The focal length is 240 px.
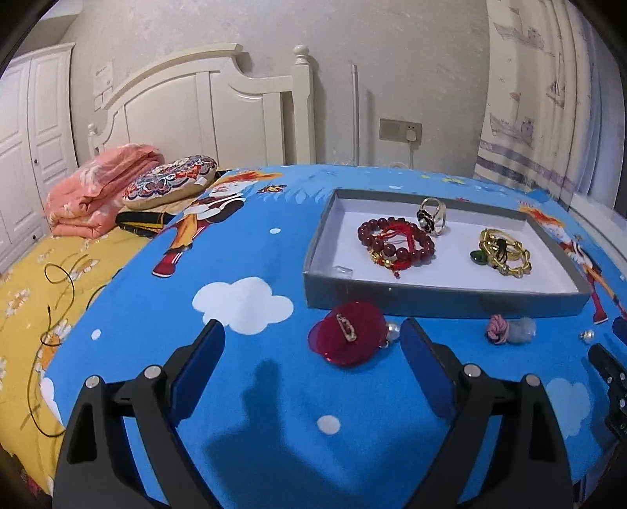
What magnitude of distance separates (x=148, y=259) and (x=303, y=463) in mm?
267

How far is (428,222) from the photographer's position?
243 millimetres

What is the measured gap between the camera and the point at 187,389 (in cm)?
6.9

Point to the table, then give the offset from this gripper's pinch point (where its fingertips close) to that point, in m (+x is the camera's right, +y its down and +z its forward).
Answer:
(274,392), offset (-0.022, 0.043, -0.006)

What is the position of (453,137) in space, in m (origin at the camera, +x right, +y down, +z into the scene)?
(0.589, -0.501, 0.793)

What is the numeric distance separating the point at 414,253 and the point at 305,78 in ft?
2.78

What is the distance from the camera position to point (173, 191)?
0.63 m

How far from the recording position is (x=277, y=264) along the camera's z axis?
0.23m

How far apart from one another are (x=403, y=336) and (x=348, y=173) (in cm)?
39.1

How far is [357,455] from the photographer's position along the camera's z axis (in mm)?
90

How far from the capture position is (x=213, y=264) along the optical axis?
0.23 metres

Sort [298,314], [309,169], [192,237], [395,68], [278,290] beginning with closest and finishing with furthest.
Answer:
[298,314] → [278,290] → [192,237] → [309,169] → [395,68]

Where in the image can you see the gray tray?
(431, 302)

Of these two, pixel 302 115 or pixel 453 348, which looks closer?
pixel 453 348

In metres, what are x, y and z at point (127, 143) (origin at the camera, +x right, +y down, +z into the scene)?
(-1.074, -0.665, 0.975)

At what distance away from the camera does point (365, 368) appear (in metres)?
0.14

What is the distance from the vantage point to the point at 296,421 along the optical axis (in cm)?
10.9

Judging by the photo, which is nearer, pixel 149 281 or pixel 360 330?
pixel 360 330

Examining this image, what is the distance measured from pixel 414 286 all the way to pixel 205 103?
112.6 cm
